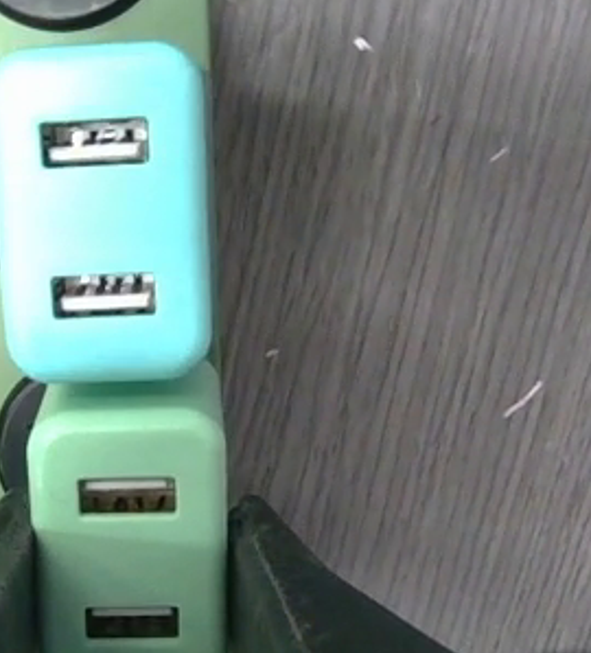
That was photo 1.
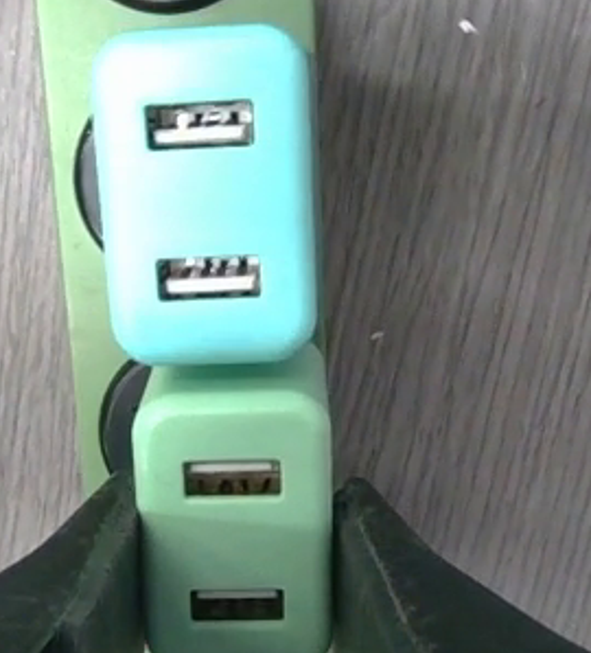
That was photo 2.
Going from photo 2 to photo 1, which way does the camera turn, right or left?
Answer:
Right
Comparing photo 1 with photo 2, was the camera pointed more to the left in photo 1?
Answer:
No
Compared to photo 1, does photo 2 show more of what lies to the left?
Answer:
Yes
